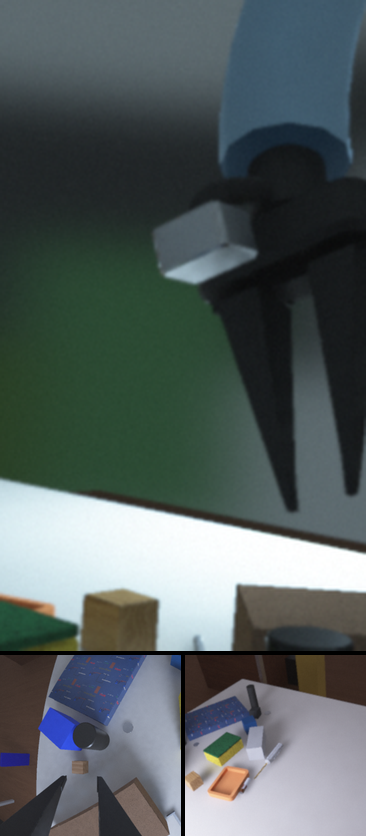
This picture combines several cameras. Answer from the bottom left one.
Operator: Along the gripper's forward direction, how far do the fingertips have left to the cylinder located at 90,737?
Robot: 2.3 in
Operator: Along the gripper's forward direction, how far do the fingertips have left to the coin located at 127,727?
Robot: 4.2 in
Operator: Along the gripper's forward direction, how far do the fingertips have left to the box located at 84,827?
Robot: 1.5 in
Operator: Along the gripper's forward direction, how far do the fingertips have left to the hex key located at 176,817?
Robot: 1.0 in
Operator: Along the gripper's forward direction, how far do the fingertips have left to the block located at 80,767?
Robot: 3.8 in
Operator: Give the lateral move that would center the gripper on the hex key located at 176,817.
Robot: 5.7 in right
